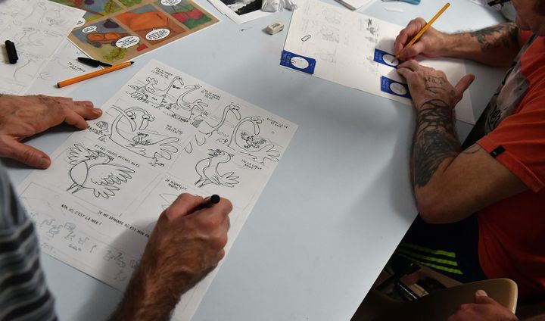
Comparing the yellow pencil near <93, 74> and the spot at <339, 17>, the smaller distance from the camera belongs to the yellow pencil near <93, 74>.
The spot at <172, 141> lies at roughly 33.9 in from the camera.
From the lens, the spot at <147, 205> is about 30.8 in away.
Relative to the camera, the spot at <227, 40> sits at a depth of 41.3 in.
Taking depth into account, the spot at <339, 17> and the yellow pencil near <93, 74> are 22.4 in apart.
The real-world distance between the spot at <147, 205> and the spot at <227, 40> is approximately 16.7 in.
